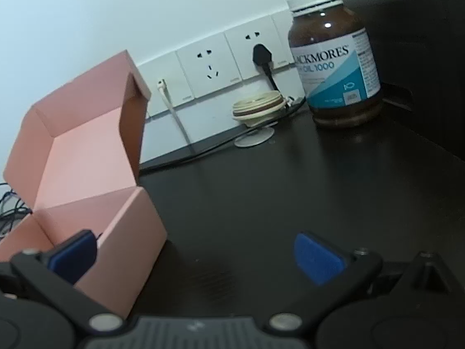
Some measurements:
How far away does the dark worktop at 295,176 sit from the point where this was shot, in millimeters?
293 millimeters
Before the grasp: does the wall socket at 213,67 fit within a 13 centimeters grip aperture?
yep
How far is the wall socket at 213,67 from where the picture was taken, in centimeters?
49.3 centimeters
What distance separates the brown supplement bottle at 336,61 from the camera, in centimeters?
29.5 centimeters
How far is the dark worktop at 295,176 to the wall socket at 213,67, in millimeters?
272 millimeters
